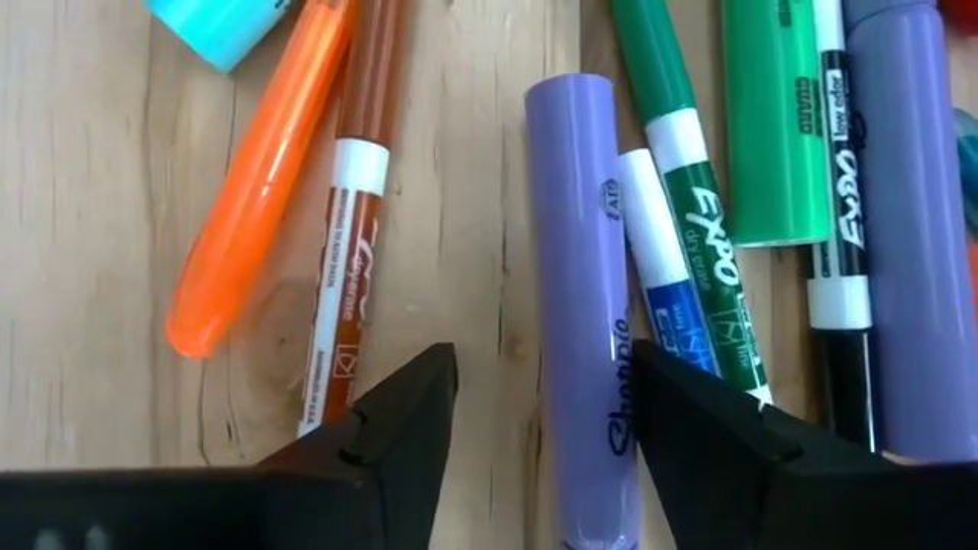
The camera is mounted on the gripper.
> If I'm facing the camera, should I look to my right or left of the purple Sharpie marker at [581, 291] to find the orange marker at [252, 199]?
Right.
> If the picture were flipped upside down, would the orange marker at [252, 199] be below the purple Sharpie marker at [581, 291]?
Yes.
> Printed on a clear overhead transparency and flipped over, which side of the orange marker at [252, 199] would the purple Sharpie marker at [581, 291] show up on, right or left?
Left.
